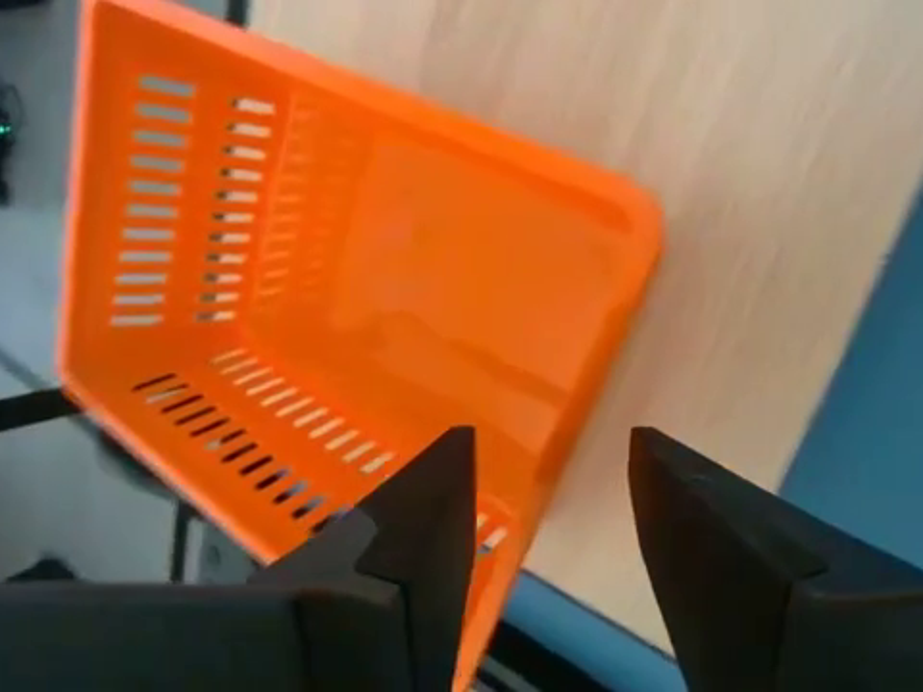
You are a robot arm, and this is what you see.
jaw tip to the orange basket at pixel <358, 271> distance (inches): 4.5
